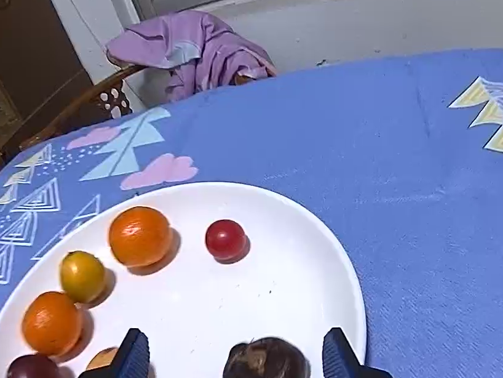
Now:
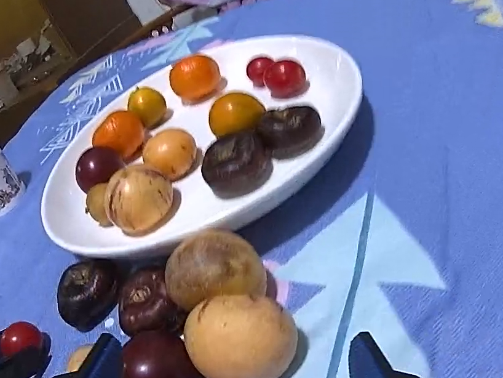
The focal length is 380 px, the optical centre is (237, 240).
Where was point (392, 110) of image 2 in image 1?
[391, 320]
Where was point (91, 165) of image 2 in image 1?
out of view
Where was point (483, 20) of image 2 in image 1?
[492, 143]
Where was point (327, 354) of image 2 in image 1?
out of view
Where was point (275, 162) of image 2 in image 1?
out of view
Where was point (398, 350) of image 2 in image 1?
out of view
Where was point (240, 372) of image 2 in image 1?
out of view
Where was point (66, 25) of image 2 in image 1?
[12, 84]
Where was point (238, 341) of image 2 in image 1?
out of view
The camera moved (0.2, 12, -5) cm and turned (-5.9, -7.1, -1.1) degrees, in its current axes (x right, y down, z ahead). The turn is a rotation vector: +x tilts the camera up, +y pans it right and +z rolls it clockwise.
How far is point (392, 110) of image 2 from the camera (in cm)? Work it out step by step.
Same point in image 1: (391, 320)
Lens distortion: too large to triangulate
Depth by eye ≈ 24.4 cm
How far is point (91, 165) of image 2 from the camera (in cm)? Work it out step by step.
Same point in image 1: out of view, so can't triangulate
Depth by eye ≈ 26.6 cm
